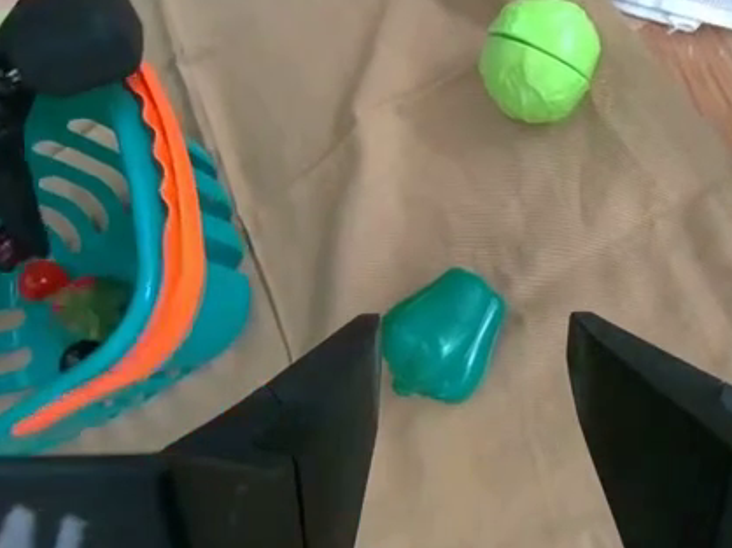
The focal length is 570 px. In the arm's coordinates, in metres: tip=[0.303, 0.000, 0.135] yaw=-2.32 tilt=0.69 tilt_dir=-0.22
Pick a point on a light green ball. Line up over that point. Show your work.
Light green ball: at (540, 56)
Spot straight below the gripper: (583, 354)
Offset right in the image ≈ -0.006 m
Offset up in the image ≈ 0.118 m
Image right, in the arm's axes = (cos(yaw), sin(yaw)) = (cos(-2.32), sin(-2.32)) = (-0.681, -0.732)
Image up, in the arm's axes = (-sin(yaw), cos(yaw)) = (0.732, -0.681)
Move = offset right * image right + offset up * image up = -0.006 * (-0.681, -0.732) + 0.118 * (0.732, -0.681) = (0.090, -0.076) m
Target = tip + move = (0.303, 0.000) + (0.090, -0.076) = (0.393, -0.076) m
Distance to move = sqrt(0.090^2 + (-0.076)^2) = 0.118 m
Lined up before moving (within 0.02 m)? 0.118 >= 0.02, so no
